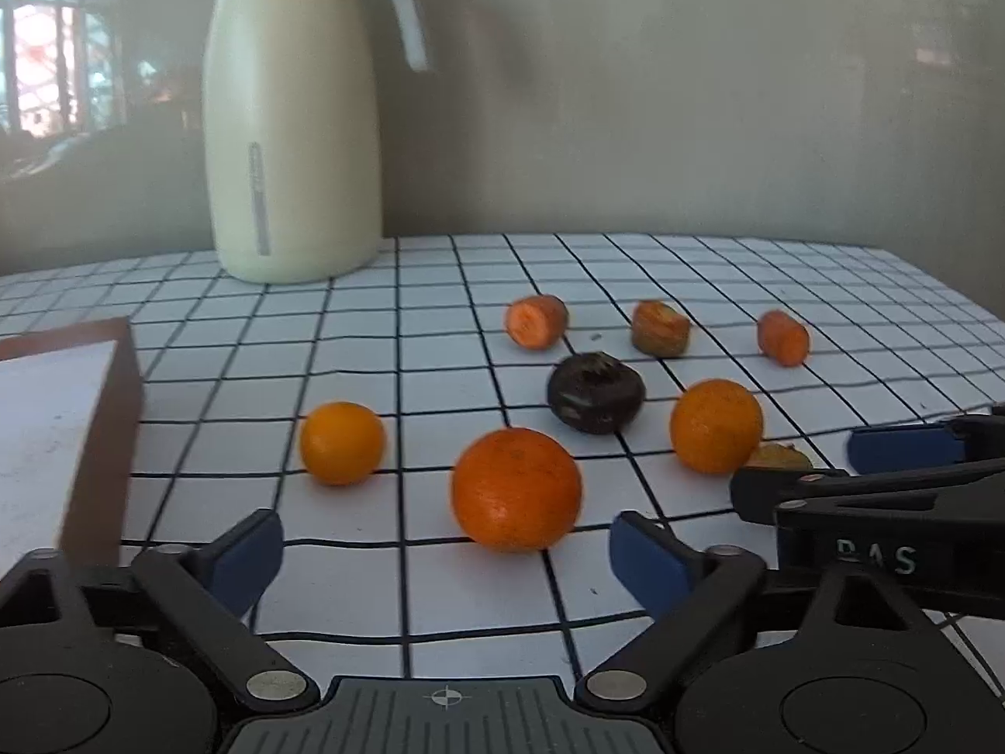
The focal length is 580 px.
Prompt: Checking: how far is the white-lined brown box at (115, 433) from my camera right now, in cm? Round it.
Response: 20 cm

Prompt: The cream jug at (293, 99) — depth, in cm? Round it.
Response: 34 cm

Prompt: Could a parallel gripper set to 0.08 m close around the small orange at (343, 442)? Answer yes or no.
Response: Yes

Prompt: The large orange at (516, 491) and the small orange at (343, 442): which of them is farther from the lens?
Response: The small orange

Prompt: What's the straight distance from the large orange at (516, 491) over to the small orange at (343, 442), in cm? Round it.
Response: 7 cm

